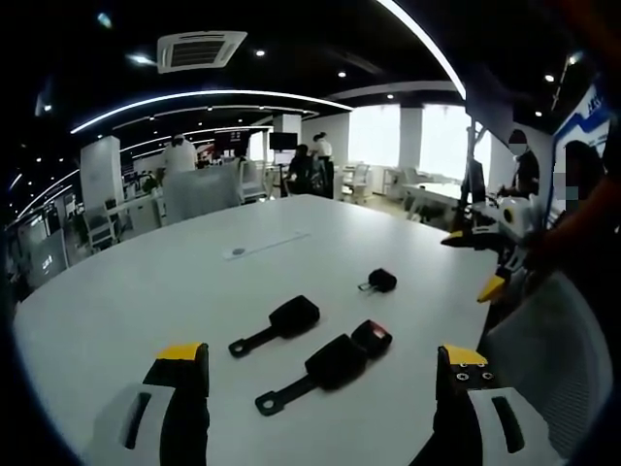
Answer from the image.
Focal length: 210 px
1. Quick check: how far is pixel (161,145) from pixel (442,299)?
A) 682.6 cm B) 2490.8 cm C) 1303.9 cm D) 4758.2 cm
A
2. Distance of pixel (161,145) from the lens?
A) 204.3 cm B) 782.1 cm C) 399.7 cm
C
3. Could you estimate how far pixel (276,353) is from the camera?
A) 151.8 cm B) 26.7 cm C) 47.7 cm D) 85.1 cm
B
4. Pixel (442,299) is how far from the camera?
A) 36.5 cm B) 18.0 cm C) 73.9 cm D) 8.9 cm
A
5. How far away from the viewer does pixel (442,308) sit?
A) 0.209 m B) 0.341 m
B
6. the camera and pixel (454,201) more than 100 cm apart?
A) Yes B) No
A
